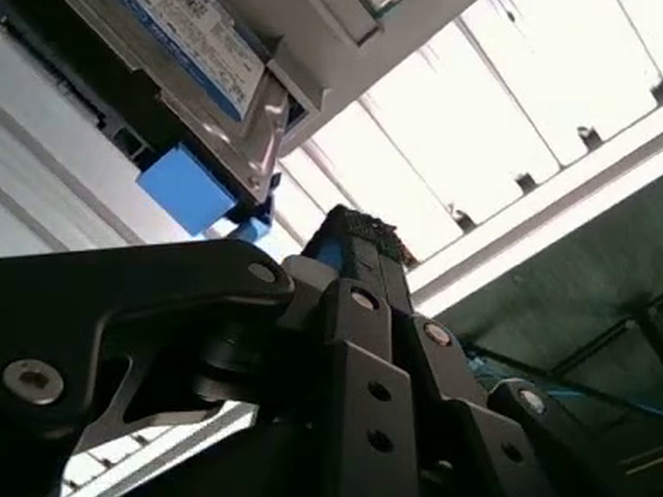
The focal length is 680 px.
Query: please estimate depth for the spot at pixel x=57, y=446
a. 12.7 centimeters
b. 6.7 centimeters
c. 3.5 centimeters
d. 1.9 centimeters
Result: b.
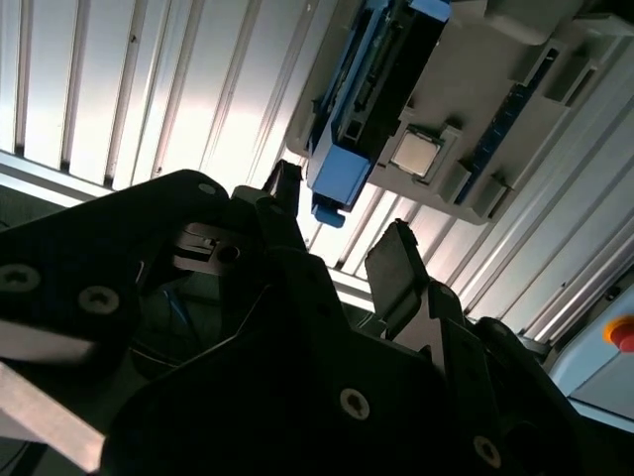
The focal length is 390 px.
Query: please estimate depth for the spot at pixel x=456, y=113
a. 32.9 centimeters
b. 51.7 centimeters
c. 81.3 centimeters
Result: a.
